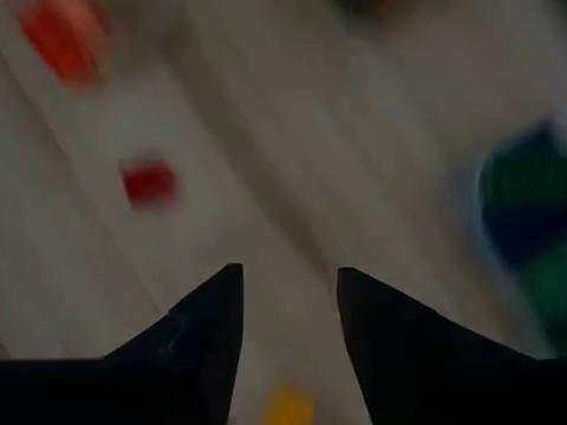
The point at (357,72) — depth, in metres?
0.300 m

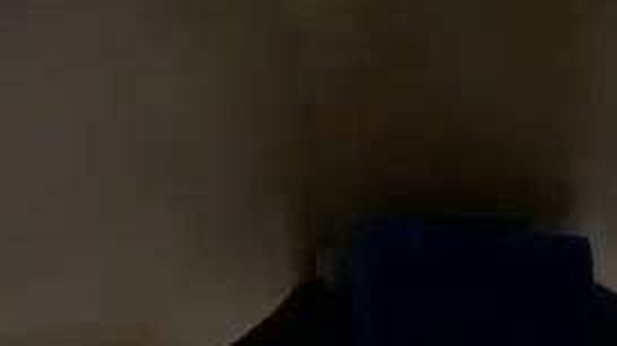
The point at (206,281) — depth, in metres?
0.109 m

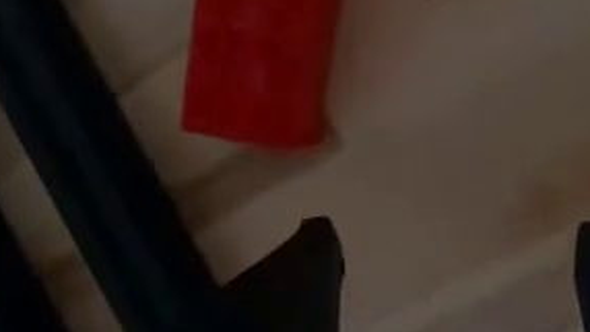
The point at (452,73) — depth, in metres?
0.167 m

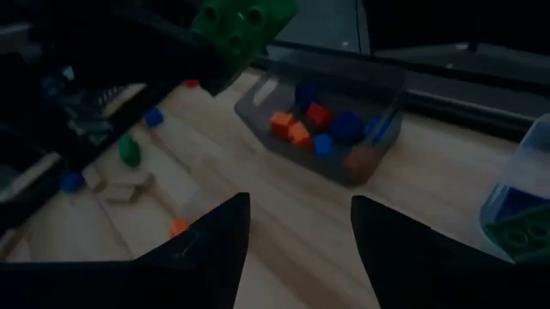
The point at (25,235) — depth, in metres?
0.520 m

